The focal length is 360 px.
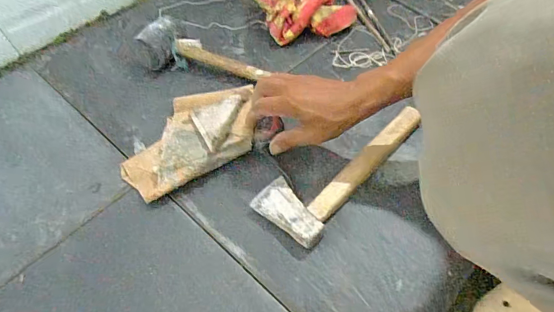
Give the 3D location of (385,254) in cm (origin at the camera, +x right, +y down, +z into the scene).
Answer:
(12.8, 11.5, 40.2)

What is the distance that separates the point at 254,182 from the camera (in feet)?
1.563

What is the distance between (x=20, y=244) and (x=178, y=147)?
22.4 cm

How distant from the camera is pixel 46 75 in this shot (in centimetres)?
67.8

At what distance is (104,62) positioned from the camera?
0.674 metres

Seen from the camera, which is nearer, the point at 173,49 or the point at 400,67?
the point at 400,67

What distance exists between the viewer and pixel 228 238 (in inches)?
17.27

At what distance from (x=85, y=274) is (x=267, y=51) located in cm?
45.2

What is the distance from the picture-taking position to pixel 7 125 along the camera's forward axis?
0.605 m

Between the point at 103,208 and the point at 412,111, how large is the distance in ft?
1.455

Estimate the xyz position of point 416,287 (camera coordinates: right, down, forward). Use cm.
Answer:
(15.4, 14.4, 37.4)

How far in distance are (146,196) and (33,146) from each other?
23.0 cm

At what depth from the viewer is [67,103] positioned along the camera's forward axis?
2.048 ft

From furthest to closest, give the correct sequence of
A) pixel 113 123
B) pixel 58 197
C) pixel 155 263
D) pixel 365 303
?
1. pixel 113 123
2. pixel 58 197
3. pixel 155 263
4. pixel 365 303

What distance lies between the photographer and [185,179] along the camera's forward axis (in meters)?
0.472

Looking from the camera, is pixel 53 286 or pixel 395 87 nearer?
pixel 395 87

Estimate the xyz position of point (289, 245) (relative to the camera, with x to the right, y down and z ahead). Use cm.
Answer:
(1.6, 10.7, 42.2)

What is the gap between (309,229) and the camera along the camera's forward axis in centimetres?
40.7

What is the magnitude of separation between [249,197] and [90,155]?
0.257 m

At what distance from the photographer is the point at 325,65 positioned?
0.615 m

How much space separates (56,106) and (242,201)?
14.85 inches

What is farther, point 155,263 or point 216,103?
point 216,103

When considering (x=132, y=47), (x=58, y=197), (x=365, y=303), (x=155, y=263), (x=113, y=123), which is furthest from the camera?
(x=132, y=47)
